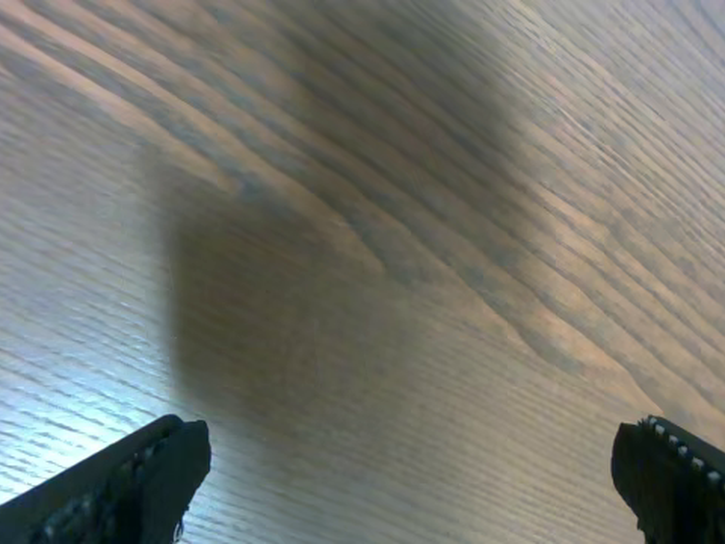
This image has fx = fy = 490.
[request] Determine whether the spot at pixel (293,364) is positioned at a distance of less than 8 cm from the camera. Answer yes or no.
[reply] no
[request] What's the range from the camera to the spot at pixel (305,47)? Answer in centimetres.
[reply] 18.9 cm
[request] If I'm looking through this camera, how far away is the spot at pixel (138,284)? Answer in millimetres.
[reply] 170 mm
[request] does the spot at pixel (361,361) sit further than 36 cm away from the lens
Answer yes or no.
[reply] no
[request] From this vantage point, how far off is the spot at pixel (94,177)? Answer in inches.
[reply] 6.6 in
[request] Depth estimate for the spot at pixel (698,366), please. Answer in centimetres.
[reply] 23.3 cm
